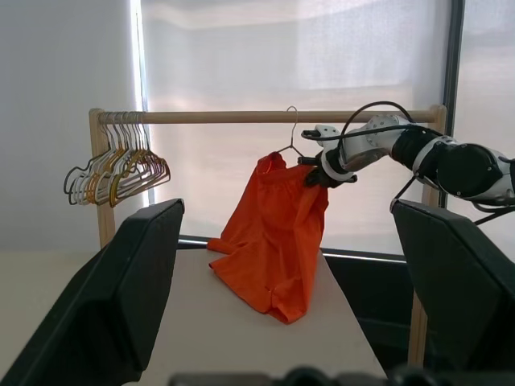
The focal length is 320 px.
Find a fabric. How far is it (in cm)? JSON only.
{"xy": [270, 239], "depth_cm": 66.8}
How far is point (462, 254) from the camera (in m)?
0.071
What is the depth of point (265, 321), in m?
0.453
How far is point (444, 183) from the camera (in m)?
0.394
